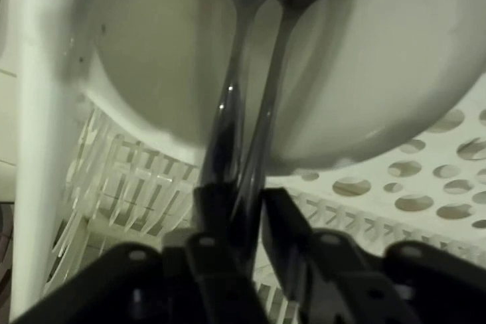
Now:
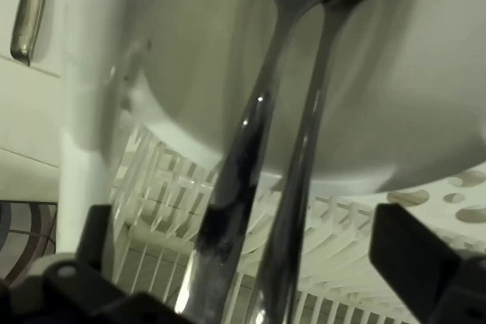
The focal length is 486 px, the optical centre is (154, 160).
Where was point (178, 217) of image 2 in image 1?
[136, 210]
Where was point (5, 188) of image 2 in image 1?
out of view
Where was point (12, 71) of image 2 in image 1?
out of view
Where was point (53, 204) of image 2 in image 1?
[15, 203]
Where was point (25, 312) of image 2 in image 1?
on the gripper
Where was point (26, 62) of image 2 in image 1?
out of view
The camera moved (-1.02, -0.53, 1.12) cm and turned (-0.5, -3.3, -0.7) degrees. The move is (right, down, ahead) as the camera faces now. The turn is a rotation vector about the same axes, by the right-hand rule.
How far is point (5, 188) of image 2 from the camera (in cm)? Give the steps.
In image 1: out of view, so can't triangulate
Depth by eye ≈ 47.2 cm
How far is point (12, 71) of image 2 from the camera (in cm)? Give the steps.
In image 1: out of view, so can't triangulate
Depth by eye ≈ 32.9 cm
